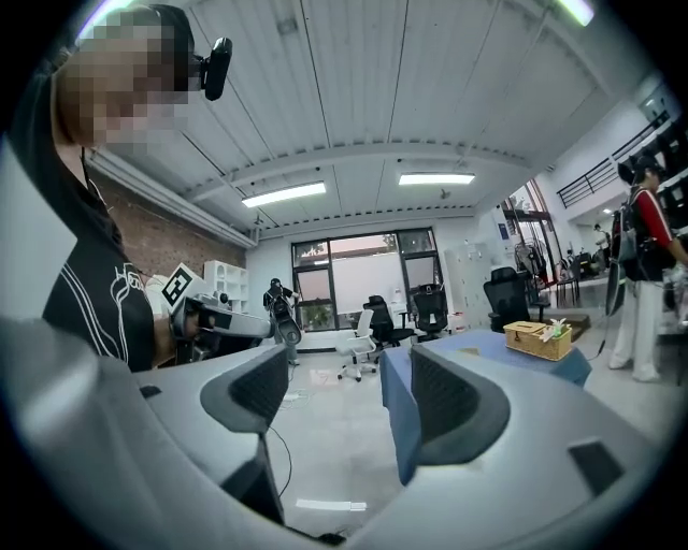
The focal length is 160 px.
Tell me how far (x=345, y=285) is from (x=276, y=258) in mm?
1794

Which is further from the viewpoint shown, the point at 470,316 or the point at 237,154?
the point at 470,316

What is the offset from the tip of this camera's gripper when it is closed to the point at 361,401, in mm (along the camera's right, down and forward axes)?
(166, 1370, 1371)

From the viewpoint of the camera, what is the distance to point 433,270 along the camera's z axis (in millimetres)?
3779

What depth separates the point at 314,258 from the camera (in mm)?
4031

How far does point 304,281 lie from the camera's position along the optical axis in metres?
3.969

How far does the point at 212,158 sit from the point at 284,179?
1080 mm

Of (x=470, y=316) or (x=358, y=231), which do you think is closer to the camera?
(x=470, y=316)

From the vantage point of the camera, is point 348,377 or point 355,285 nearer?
point 348,377

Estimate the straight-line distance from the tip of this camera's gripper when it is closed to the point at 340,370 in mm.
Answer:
2756

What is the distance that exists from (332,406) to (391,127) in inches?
125.95

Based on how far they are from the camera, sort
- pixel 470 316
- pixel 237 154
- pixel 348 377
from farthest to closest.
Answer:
1. pixel 470 316
2. pixel 348 377
3. pixel 237 154

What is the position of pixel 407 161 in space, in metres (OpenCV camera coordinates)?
(0.912, -1.630, 2.089)

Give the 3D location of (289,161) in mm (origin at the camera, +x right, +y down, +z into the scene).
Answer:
(-722, -1369, 1763)

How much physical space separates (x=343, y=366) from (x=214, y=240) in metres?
3.425

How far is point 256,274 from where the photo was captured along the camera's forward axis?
369.7 centimetres

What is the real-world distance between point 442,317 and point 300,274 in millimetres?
3263

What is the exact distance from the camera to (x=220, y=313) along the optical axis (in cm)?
17.7

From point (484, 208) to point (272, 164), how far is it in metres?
4.586

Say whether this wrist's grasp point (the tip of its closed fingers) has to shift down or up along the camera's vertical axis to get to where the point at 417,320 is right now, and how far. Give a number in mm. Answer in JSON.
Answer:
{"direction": "down", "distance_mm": 870}

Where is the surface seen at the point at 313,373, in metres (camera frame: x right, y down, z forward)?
(-0.541, 1.658, 2.325)

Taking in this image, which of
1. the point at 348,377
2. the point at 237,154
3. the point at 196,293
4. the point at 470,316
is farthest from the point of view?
the point at 470,316

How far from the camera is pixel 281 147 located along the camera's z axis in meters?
1.641

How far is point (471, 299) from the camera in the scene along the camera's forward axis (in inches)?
111.59

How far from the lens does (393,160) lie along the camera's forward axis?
2073 mm

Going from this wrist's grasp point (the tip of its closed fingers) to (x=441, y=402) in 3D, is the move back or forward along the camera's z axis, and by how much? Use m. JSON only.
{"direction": "back", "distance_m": 0.065}

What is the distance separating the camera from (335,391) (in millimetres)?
1737
